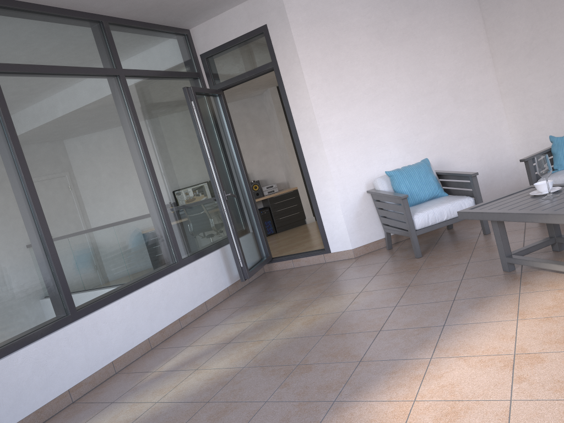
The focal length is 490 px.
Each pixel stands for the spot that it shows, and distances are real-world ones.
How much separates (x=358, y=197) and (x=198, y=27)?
259cm

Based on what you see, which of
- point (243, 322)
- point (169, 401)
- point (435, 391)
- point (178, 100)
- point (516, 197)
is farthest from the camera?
point (178, 100)

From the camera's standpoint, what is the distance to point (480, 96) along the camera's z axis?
5.59 m

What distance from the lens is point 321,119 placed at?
16.6 ft

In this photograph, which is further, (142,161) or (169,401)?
(142,161)

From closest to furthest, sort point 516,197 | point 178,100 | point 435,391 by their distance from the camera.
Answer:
point 435,391 → point 516,197 → point 178,100

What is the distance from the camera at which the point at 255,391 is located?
273 centimetres

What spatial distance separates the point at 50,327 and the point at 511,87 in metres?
5.17

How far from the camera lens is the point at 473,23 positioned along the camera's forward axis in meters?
5.55

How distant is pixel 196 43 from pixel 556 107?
3.89 metres

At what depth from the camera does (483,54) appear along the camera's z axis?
5.59 metres

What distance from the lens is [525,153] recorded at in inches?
220

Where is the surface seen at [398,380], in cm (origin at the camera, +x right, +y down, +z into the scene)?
(57, 83, 240)

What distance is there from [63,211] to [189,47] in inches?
104

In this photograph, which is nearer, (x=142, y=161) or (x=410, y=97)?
(x=142, y=161)

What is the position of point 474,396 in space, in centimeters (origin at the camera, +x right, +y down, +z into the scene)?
(82, 79, 209)

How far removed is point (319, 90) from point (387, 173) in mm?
1113

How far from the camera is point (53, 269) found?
3505 millimetres

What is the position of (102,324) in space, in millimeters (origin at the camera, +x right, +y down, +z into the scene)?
(-1359, 858, 3701)

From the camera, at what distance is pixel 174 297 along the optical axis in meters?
4.40

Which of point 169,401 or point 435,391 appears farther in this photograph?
point 169,401

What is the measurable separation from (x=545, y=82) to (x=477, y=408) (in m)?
4.18

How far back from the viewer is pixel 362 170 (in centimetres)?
519
